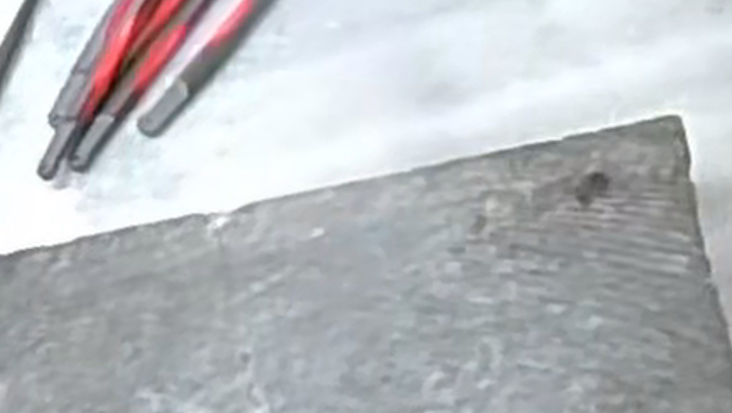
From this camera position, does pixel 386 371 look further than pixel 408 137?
No

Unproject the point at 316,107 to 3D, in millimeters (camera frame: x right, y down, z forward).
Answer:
(-16, -31, 422)

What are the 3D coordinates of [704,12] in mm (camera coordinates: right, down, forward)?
(109, -62, 445)

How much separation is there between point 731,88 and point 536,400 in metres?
0.143

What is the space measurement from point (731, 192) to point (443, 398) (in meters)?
0.131

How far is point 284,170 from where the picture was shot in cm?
41.6

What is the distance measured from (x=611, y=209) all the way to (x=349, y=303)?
0.243 ft

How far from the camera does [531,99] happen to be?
1.363 ft

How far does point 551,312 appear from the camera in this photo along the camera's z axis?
348 millimetres

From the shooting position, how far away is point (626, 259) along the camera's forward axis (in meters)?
0.353

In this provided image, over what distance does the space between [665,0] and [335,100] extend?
0.114 m

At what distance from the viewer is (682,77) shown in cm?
42.8

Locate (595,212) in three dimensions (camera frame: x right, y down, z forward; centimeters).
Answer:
(6.0, 0.2, 35.6)

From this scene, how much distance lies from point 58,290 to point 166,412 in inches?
1.68

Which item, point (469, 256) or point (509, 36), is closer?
point (469, 256)

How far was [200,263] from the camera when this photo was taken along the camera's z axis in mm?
344

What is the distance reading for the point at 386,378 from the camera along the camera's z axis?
34.0 cm

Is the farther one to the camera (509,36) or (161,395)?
(509,36)

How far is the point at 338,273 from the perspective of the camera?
13.66 inches

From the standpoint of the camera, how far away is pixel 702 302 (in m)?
0.353

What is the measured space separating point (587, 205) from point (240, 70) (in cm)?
12.6
